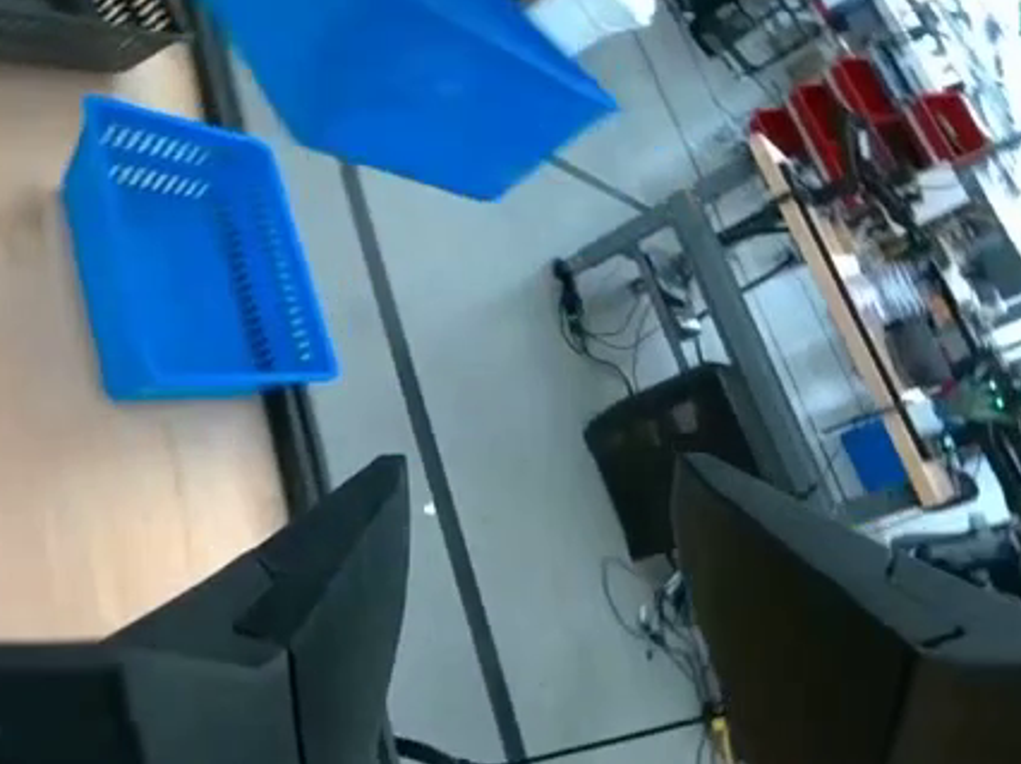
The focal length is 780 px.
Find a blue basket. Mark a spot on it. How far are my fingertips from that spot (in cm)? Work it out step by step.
Where the fingertips would meet: pixel (541, 489), depth ≈ 10.9 cm
Blue basket: pixel (188, 250), depth ≈ 43.6 cm
Ahead = object depth - fingertip depth = 43.6 - 10.9 = 32.7 cm
Right of the fingertips ≈ -16.6 cm
Down from the fingertips ≈ -7.8 cm
Straight-line distance = √(ahead² + right² + down²) = √(32.7² + (-16.6)² + (-7.8)²) = 37.5 cm
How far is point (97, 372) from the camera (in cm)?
37.3
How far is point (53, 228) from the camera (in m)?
0.39
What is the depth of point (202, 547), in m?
0.38
